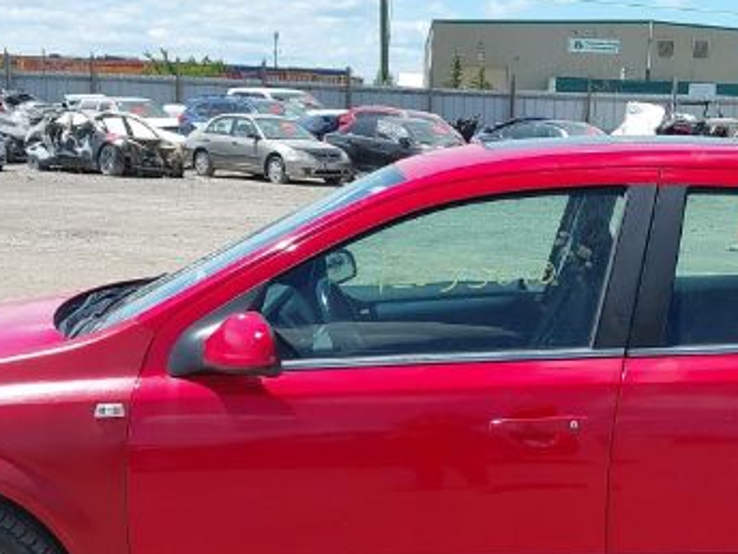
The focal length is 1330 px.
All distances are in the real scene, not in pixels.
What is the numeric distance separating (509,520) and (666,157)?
105 centimetres

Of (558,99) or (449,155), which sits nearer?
(449,155)

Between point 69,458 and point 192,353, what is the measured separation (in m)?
0.41

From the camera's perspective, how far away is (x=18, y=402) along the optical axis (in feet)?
11.4

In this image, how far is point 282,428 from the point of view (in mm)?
3381

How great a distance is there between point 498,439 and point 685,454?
48 centimetres

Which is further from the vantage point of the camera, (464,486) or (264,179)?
(264,179)

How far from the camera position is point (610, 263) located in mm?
3503

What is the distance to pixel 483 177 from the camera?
11.8 ft

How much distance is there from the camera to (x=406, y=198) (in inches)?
142

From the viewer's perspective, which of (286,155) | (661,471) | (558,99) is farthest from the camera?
(558,99)

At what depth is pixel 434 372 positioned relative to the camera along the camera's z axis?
3.41 m

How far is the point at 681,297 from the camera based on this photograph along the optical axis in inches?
136

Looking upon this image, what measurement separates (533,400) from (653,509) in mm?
419

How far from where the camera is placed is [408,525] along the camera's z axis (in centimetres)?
337

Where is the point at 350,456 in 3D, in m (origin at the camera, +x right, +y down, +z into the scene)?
(-0.05, 0.45, 3.37)

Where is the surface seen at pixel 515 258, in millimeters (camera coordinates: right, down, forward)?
(424, -52, 3827)

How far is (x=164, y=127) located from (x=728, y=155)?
1339 inches

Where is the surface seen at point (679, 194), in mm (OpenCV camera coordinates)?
(826, -221, 3523)

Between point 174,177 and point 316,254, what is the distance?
1074 inches

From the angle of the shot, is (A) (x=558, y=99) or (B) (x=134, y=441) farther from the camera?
(A) (x=558, y=99)

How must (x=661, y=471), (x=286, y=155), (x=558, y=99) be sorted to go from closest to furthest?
(x=661, y=471), (x=286, y=155), (x=558, y=99)

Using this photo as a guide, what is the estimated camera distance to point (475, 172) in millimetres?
3598
